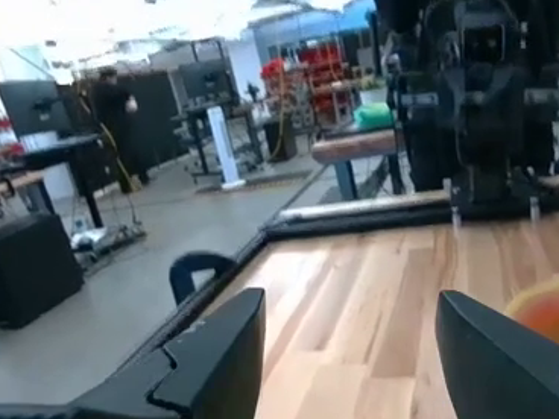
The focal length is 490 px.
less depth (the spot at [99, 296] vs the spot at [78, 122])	the spot at [99, 296]
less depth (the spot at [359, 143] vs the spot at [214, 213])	the spot at [359, 143]
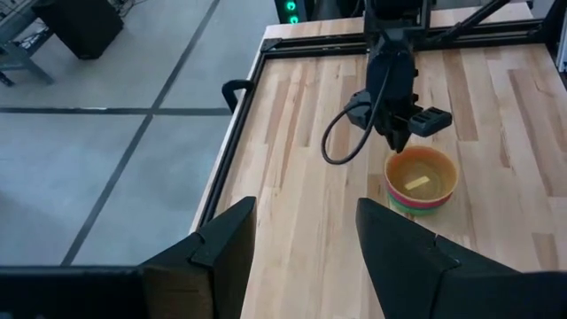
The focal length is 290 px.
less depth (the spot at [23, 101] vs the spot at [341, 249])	the spot at [341, 249]
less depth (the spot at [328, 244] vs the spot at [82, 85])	the spot at [328, 244]
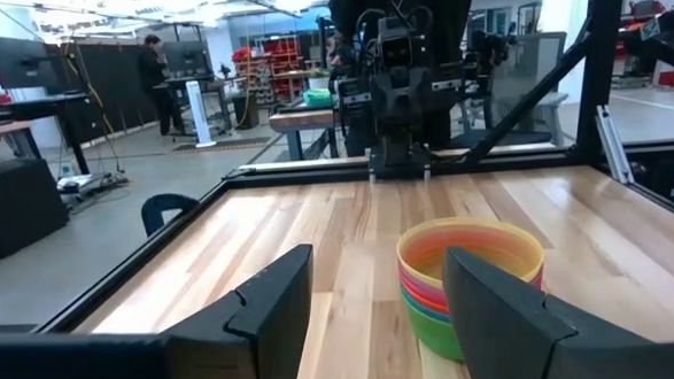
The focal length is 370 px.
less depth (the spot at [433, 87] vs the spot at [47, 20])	the spot at [433, 87]
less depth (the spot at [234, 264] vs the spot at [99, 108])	the spot at [234, 264]
